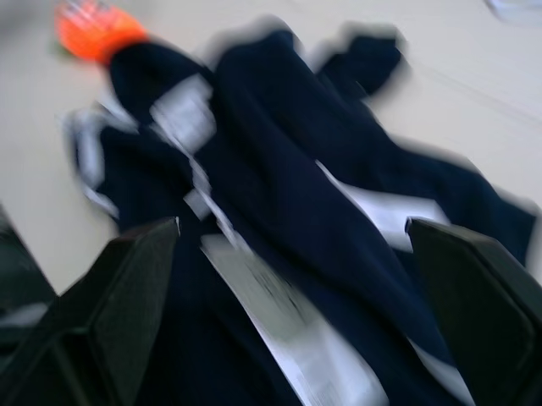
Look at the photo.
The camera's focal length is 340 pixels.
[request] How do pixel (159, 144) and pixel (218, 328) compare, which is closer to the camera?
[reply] Pixel (218, 328)
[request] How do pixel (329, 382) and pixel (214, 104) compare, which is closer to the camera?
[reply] Pixel (329, 382)
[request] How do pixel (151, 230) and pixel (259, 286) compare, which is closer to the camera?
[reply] Pixel (151, 230)
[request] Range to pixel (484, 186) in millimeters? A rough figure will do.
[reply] 228 mm
